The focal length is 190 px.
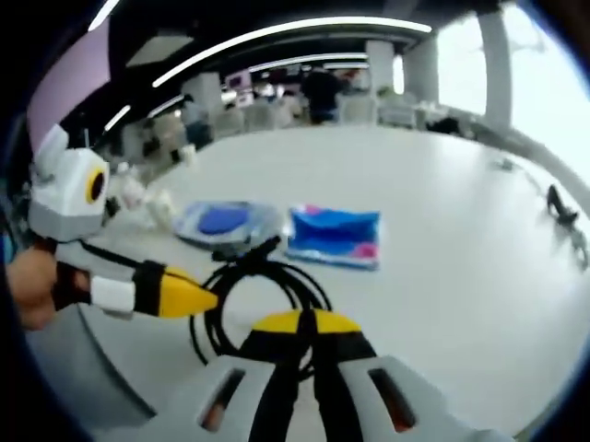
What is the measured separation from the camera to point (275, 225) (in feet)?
1.06

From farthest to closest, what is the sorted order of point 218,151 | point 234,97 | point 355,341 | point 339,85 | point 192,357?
point 234,97
point 339,85
point 218,151
point 192,357
point 355,341

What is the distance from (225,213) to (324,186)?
0.21 metres

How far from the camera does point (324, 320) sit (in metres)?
0.09

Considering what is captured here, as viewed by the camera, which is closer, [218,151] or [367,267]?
[367,267]

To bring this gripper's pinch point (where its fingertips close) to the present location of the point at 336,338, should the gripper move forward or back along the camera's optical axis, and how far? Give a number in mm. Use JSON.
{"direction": "back", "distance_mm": 54}

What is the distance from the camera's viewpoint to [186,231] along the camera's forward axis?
1.058ft

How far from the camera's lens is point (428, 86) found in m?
2.99

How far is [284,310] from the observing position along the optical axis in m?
0.20

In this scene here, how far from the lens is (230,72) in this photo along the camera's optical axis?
3959 millimetres

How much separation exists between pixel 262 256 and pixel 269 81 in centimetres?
355.1

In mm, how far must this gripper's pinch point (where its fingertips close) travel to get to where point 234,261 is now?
83

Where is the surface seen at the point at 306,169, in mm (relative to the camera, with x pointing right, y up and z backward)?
(6, 141, -492)

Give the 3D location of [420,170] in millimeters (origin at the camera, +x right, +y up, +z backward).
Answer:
(308, 143, -439)

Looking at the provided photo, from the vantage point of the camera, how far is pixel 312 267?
0.24 m

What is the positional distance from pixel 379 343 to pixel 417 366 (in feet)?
0.16

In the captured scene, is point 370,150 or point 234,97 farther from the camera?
point 234,97

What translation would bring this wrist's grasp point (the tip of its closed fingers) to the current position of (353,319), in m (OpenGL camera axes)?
(0.040, -0.042, -0.054)

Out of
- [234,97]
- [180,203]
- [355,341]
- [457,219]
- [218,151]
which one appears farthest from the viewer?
[234,97]

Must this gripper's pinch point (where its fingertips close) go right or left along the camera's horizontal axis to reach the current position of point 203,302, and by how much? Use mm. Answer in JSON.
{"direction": "left", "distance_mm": 85}

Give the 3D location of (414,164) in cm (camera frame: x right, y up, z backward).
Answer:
(31.0, 17.0, -47.2)

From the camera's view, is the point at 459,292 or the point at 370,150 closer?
the point at 459,292

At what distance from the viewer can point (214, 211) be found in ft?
1.19

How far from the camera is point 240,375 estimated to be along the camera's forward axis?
0.05 meters

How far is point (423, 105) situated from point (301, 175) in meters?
3.28

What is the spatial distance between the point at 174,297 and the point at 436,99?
4846 millimetres

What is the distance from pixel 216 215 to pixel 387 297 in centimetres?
31.6
